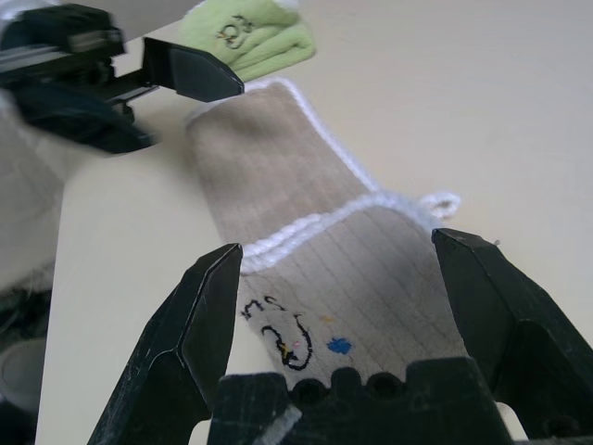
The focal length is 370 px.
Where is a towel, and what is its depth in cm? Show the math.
Pixel: (260, 37)
Edge pixels: (180, 40), (312, 40)
Size in pixels = 312 - 180 = 132 px
Physical size ≈ 15.1 cm
Depth = focal length × physical size / size in pixels = 370 × 15.1 / 132 = 42.3 cm
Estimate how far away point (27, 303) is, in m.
0.414
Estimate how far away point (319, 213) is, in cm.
23.9
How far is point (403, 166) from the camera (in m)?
0.264
